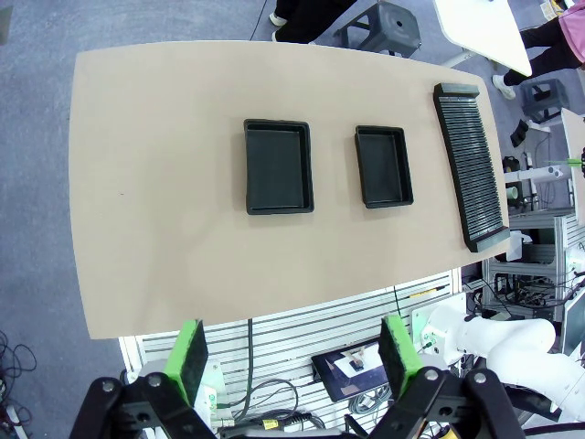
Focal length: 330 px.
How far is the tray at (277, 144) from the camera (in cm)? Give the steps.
Actual size: about 13.0 cm
Edges: (247, 167), (310, 166)
Size in pixels = sqrt((310 - 247)^2 + (167 - 166)^2) = 63 px
Distance from the camera = focal length * actual size / size in pixels = 330 * 13.0 / 63 = 68.1 cm
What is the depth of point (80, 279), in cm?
53.7
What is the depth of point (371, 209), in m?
0.75
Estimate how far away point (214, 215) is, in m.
0.63
